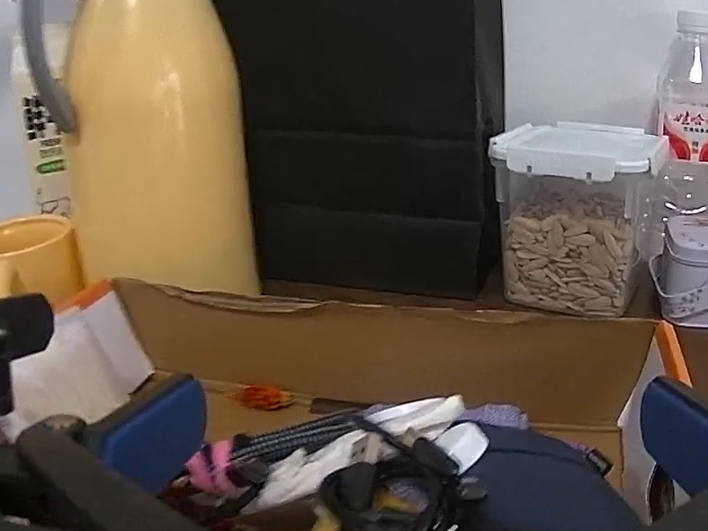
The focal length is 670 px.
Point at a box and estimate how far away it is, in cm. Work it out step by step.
Pixel: (571, 184)
Endpoints: (501, 211), (642, 225)
Span in pixels = sqrt((642 - 501)**2 + (225 - 211)**2) = 142 px
Physical span ~ 10.5 cm
Distance = focal length * physical span / span in pixels = 670 * 10.5 / 142 = 49.5 cm
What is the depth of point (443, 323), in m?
0.348
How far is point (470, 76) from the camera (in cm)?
47.7
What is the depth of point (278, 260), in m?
0.574
